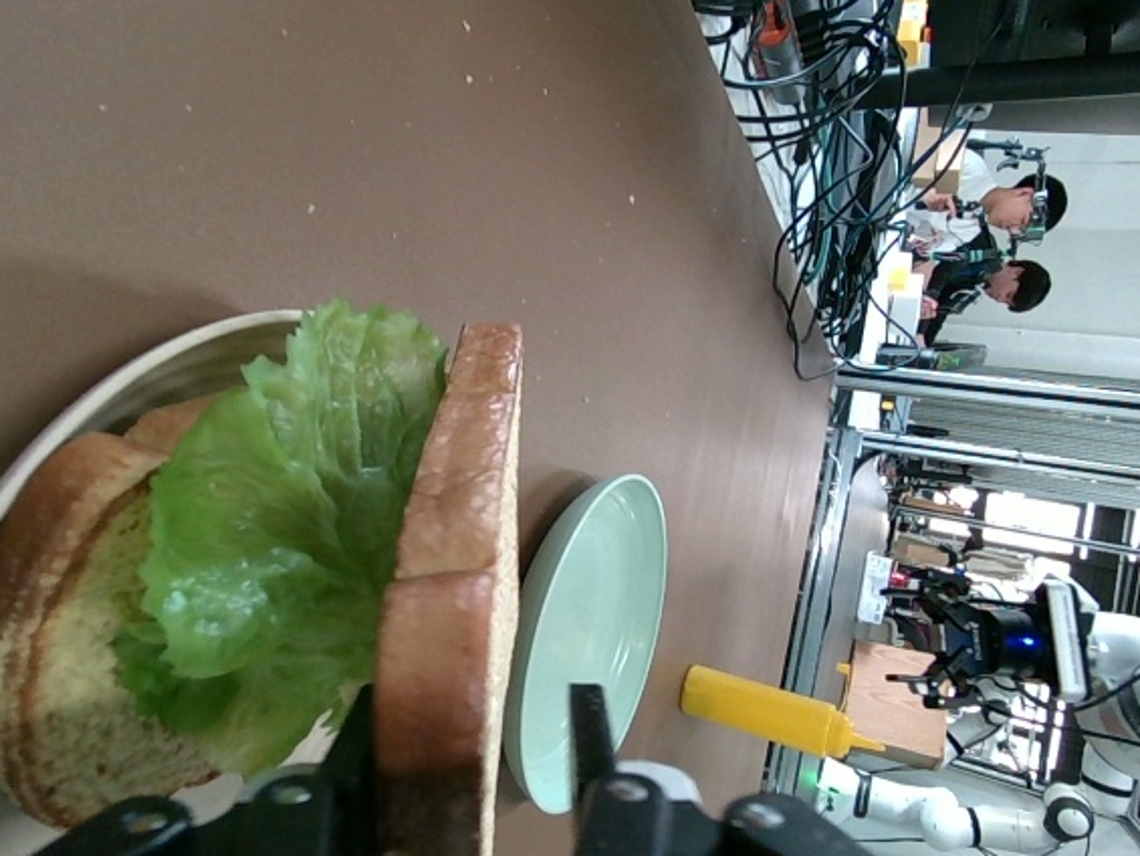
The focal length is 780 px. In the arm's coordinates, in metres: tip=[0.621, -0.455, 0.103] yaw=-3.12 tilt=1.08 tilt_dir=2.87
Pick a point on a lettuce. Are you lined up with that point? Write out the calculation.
Lettuce: at (285, 525)
Where the gripper would land if lowered vertically: (142, 596)
Gap right in the picture: about -0.010 m (measured in the arm's xy plane; from this camera angle, the point appears right of the landing spot)
Gap up in the picture: about 0.043 m
Picture right, in the arm's axes = (cos(yaw), sin(yaw)) = (cos(-3.12), sin(-3.12)) = (-1.000, -0.022)
Picture up, in the arm's axes = (-sin(yaw), cos(yaw)) = (0.022, -1.000)
Move = gap right * picture right + gap up * picture up = -0.010 * (-1.000, -0.022) + 0.043 * (0.022, -1.000) = (0.011, -0.043) m
New position = tip + move = (0.621, -0.455) + (0.011, -0.043) = (0.632, -0.498) m
Distance to move = sqrt(0.011^2 + (-0.043)^2) = 0.044 m
Lined up (within 0.02 m)? 0.044 >= 0.02, so no
